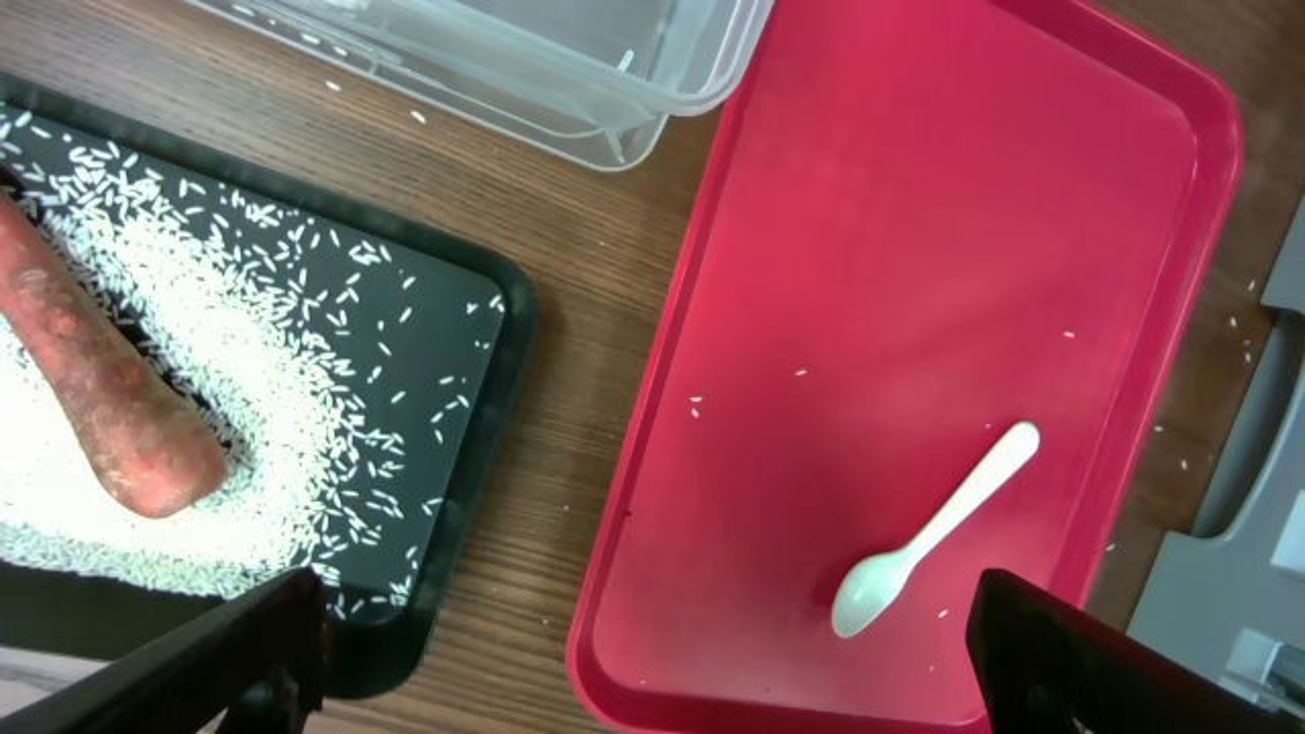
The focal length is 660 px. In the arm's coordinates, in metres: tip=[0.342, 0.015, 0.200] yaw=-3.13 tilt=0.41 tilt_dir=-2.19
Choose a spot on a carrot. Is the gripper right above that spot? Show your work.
Carrot: at (151, 447)
Where the gripper would land: (534, 383)
Gap right in the image ≈ -0.136 m
Gap up in the image ≈ -0.012 m
Image right, in the arm's axes = (cos(yaw), sin(yaw)) = (cos(-3.13), sin(-3.13)) = (-1.000, -0.012)
Image up, in the arm's axes = (-sin(yaw), cos(yaw)) = (0.012, -1.000)
Move = gap right · image right + gap up · image up = -0.136 · (-1.000, -0.012) + (-0.012) · (0.012, -1.000) = (0.136, 0.014) m
New position = tip + move = (0.342, 0.015) + (0.136, 0.014) = (0.478, 0.029) m
Length of the move = √(0.136² + 0.014²) = 0.137 m
Lined up (within 0.02 m)? 0.137 ≥ 0.02, so no
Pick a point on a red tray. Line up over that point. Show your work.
Red tray: at (971, 182)
Where the gripper would land: (534, 383)
Gap right in the image ≈ 0.223 m
Gap up in the image ≈ 0.099 m
Image right, in the arm's axes = (cos(yaw), sin(yaw)) = (cos(-3.13), sin(-3.13)) = (-1.000, -0.012)
Image up, in the arm's axes = (-sin(yaw), cos(yaw)) = (0.012, -1.000)
Move = gap right · image right + gap up · image up = 0.223 · (-1.000, -0.012) + 0.099 · (0.012, -1.000) = (-0.222, -0.102) m
New position = tip + move = (0.342, 0.015) + (-0.222, -0.102) = (0.120, -0.087) m
Length of the move = √((-0.222)² + (-0.102)²) = 0.244 m
Lined up before the move (within 0.02 m)? 0.244 ≥ 0.02, so no
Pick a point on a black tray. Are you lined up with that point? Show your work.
Black tray: at (88, 618)
Where the gripper would land: (534, 383)
Gap right in the image ≈ -0.172 m
Gap up in the image ≈ -0.084 m
Image right, in the arm's axes = (cos(yaw), sin(yaw)) = (cos(-3.13), sin(-3.13)) = (-1.000, -0.012)
Image up, in the arm's axes = (-sin(yaw), cos(yaw)) = (0.012, -1.000)
Move = gap right · image right + gap up · image up = -0.172 · (-1.000, -0.012) + (-0.084) · (0.012, -1.000) = (0.171, 0.086) m
New position = tip + move = (0.342, 0.015) + (0.171, 0.086) = (0.513, 0.101) m
Length of the move = √(0.171² + 0.086²) = 0.191 m
Lined up (within 0.02 m)? 0.191 ≥ 0.02, so no
